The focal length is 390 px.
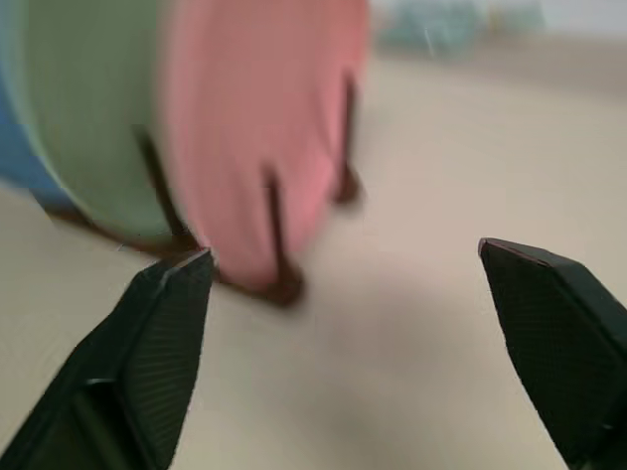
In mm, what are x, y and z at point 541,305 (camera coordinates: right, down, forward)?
(44, 14, 76)

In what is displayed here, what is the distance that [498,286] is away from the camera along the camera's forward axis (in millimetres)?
94

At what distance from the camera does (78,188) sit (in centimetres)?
18.4

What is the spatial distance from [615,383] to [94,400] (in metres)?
0.078

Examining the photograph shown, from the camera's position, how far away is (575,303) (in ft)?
0.218

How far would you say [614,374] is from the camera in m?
0.059

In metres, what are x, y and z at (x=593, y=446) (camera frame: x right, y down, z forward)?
(0.046, 0.035, 0.064)

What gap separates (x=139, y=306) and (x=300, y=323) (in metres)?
0.178

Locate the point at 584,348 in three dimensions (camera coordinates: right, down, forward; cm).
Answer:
(4.5, 1.9, 6.4)

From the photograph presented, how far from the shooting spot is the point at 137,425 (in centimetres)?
6.0

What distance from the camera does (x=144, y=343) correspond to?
0.063 m

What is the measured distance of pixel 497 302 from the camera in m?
0.095

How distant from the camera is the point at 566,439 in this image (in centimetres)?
7.0

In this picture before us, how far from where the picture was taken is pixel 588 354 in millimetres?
63

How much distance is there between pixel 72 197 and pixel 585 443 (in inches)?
8.09

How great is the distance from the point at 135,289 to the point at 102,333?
0.034ft

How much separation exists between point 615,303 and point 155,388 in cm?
7.8
